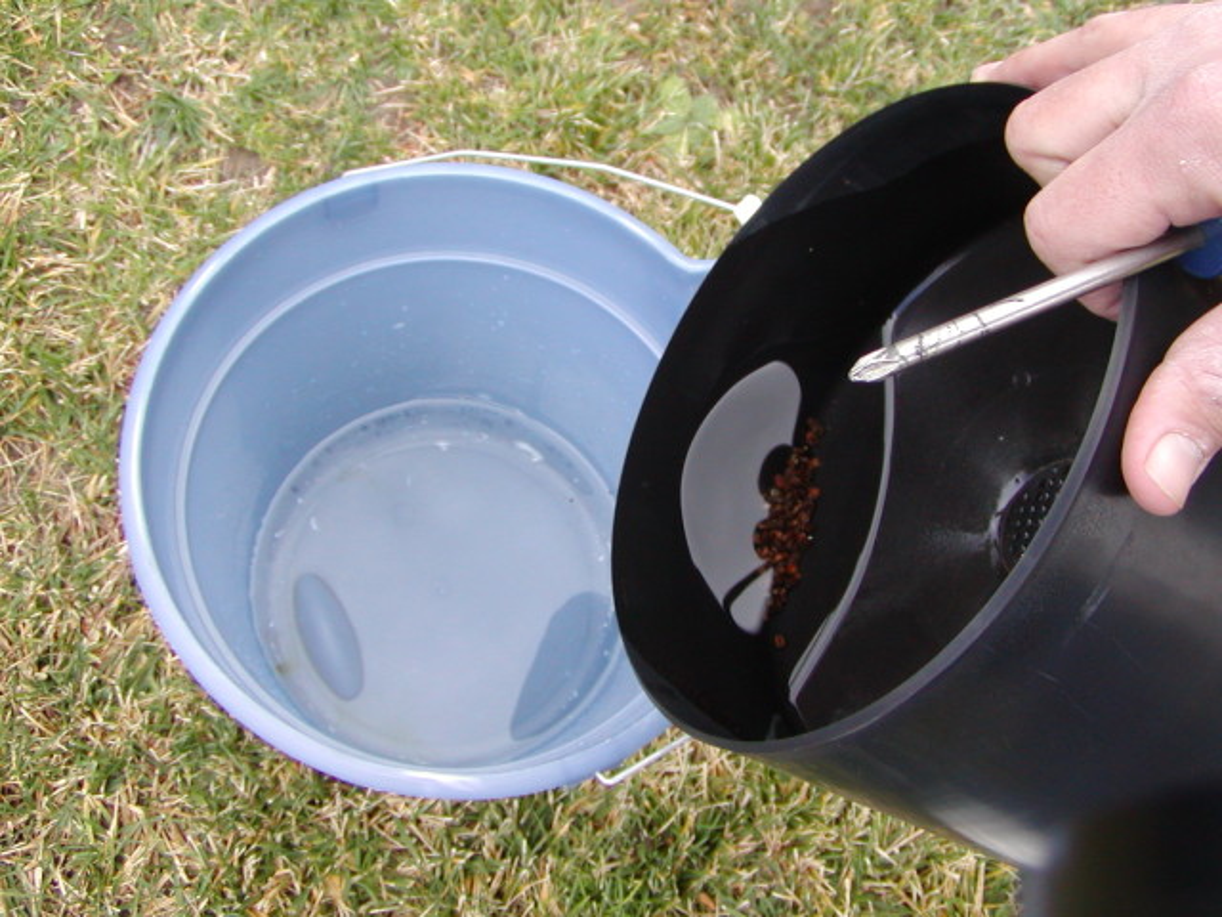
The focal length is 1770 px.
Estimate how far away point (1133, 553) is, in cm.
53.0
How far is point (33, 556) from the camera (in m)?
0.89
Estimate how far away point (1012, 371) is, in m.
0.71
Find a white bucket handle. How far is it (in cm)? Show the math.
Pixel: (587, 165)
Edges: (346, 172), (758, 203)
Apparent span = sqrt((758 - 346)^2 + (203 - 172)^2) = 413 px
Real span ≈ 19.5 cm
Depth = focal length * real span / apparent span = 1770 * 19.5 / 413 = 83.6 cm
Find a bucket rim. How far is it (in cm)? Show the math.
Pixel: (216, 673)
Edges: (319, 186), (400, 793)
Apparent span = sqrt((400 - 319)^2 + (793 - 186)^2) = 612 px
Real span ≈ 24.2 cm
Depth = focal length * real span / apparent span = 1770 * 24.2 / 612 = 70.0 cm
